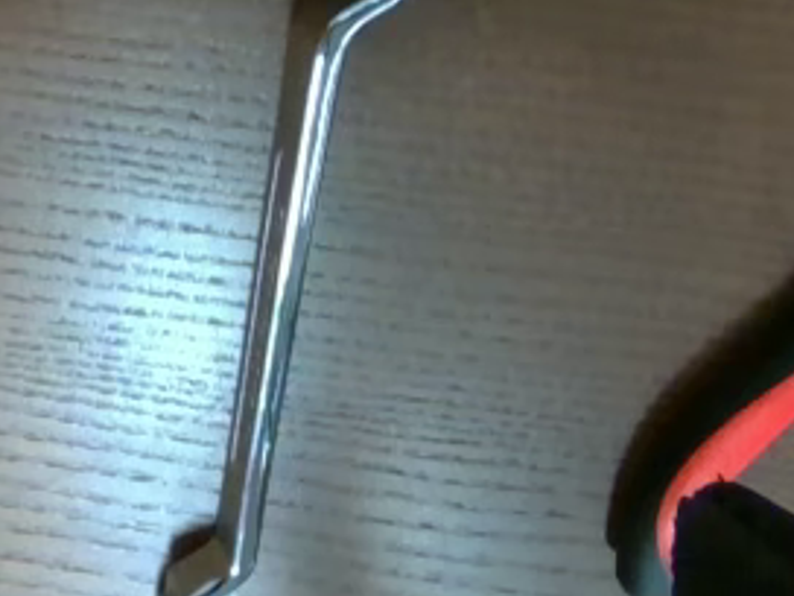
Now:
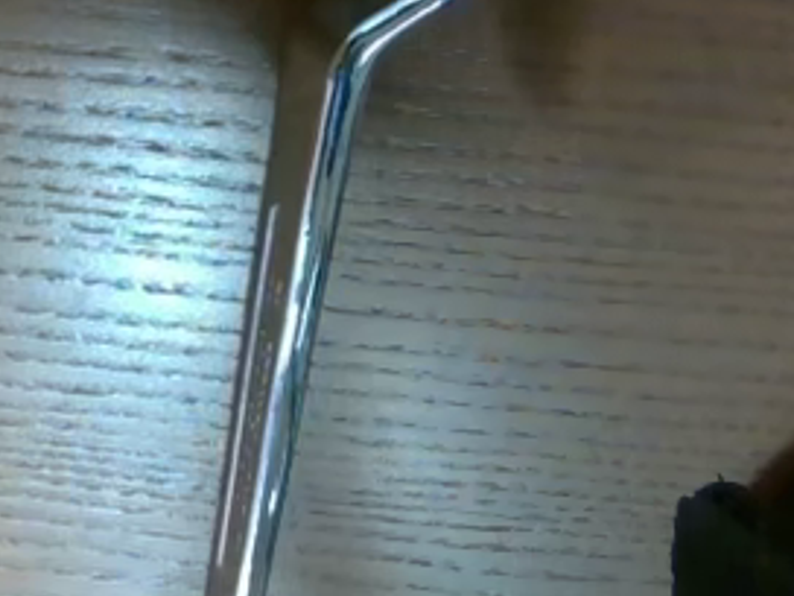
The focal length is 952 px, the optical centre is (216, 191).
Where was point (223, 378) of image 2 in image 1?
[238, 304]
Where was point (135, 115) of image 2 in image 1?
[179, 91]
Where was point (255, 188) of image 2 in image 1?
[266, 149]
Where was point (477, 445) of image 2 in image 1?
[435, 366]
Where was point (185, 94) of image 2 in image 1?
[215, 76]
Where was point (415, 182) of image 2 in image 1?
[383, 147]
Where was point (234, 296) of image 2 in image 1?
[249, 235]
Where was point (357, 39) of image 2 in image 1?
[336, 26]
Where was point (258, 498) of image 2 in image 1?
[264, 407]
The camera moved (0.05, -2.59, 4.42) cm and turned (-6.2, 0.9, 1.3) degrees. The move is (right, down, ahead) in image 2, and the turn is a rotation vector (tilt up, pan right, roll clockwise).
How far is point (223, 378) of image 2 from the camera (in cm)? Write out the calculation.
Same point in image 1: (238, 304)
Lens distortion: small
Corrected for the turn = (238, 304) rotated by (6.2, -0.9, -1.3) degrees = (224, 200)
Disparity in y = 200 − 378 = -178 px
Pixels from centre = 200 − 191 = 9 px
Depth = (focal length × move down − pixels from centre × move ahead) ÷ disparity = (952 × (-2.59) − 9 × 4.42) ÷ (-178) = (-2465.68 − 39.78) ÷ (-178) = -2505.46 ÷ (-178) = 14.1 cm
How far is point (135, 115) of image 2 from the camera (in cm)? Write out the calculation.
Same point in image 1: (179, 91)
Lens distortion: small
Corrected for the turn = (179, 91) rotated by (6.2, -0.9, -1.3) degrees = (160, -14)
Disparity in y = -14 − 115 = -129 px
Pixels from centre = -14 − 191 = -205 px
Depth = (focal length × move down − pixels from centre × move ahead) ÷ disparity = (952 × (-2.59) − (-205) × 4.42) ÷ (-129) = (-2465.68 − (-906.1)) ÷ (-129) = -1559.58 ÷ (-129) = 12.1 cm
